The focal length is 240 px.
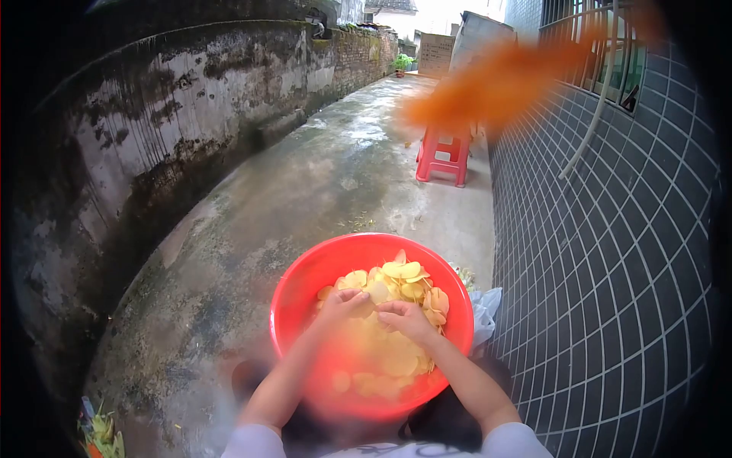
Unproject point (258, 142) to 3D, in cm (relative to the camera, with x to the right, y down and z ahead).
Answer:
(-104.1, -86.2, 193.1)

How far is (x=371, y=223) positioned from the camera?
4.601 ft

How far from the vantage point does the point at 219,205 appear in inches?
57.39

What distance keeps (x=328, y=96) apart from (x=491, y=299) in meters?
3.396

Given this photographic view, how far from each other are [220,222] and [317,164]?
91.5cm

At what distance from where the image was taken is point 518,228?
3.121ft

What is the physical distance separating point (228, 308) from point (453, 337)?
975 mm

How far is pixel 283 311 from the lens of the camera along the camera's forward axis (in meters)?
0.561

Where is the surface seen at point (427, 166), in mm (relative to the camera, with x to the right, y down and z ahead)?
(440, -501, 1674)

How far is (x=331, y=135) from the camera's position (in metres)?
2.343

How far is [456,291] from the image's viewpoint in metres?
0.620

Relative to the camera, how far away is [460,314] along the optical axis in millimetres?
574

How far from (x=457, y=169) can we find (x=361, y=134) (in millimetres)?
1222

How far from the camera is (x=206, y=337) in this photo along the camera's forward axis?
80.0 cm

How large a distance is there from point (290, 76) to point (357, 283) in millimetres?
2493

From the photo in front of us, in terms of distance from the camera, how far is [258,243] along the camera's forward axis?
48.93 inches

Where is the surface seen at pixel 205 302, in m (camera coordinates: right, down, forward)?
(-0.822, 0.348, 0.933)

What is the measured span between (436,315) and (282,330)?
1.387ft
